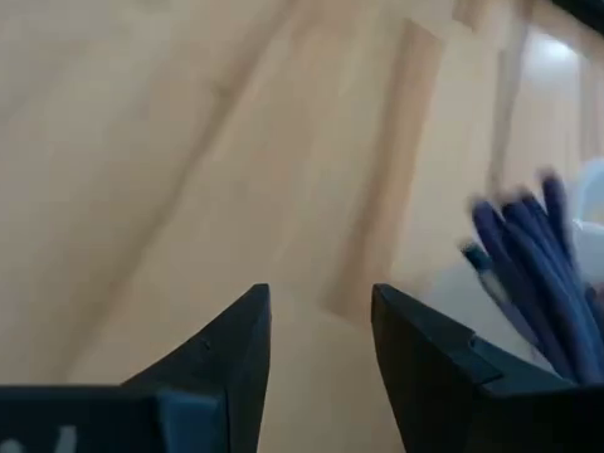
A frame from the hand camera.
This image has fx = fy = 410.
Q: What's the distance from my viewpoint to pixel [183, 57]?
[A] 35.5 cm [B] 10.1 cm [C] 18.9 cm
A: C
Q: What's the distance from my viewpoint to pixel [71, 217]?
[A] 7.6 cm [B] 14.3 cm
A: B
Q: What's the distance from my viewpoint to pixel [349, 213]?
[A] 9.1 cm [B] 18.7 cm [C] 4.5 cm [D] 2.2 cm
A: B
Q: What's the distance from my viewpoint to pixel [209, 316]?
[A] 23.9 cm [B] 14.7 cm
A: B
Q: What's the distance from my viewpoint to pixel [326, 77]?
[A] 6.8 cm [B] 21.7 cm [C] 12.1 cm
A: B
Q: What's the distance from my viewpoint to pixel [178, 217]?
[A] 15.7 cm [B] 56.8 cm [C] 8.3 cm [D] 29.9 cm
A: A
